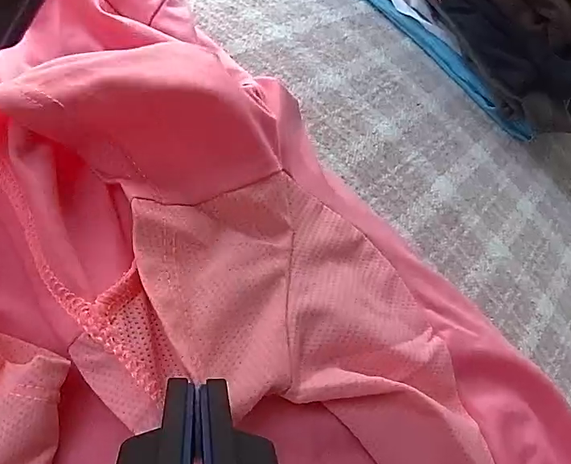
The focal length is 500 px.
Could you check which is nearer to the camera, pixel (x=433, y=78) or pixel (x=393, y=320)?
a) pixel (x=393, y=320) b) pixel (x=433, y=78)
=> a
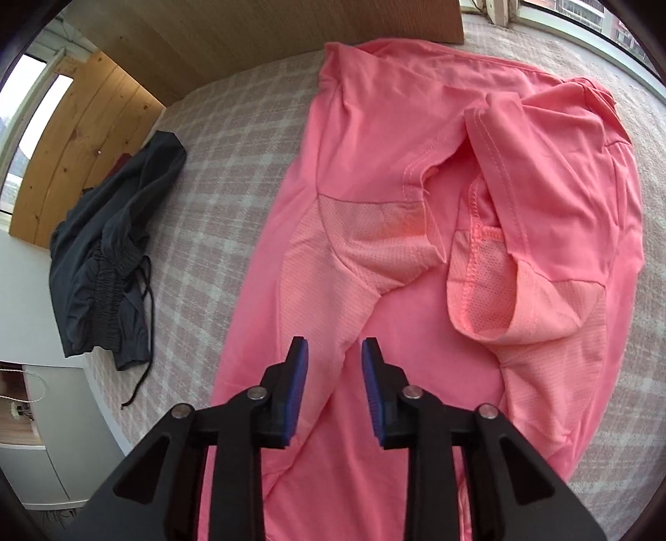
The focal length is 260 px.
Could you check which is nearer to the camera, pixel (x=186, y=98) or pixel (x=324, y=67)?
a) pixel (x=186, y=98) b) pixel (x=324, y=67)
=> b
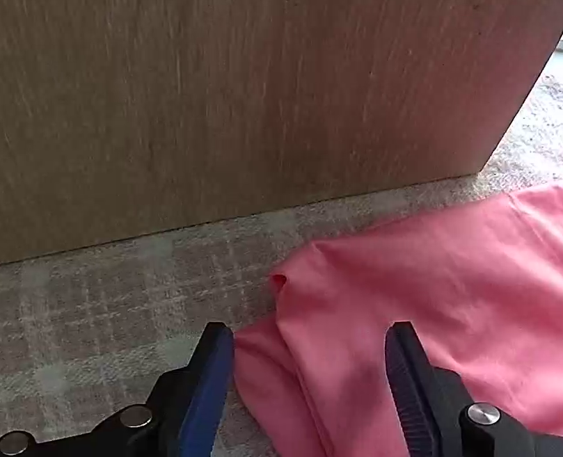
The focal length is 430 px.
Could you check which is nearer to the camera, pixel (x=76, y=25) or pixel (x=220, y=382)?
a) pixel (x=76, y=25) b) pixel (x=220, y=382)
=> a
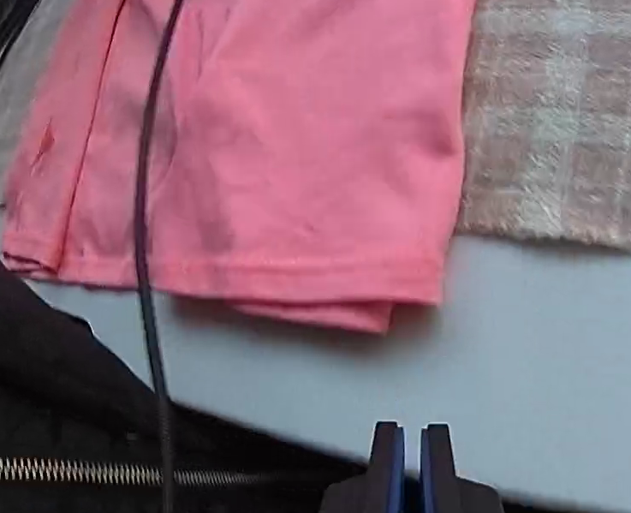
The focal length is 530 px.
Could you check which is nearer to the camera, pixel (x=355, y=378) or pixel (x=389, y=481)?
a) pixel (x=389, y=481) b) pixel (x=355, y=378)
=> a
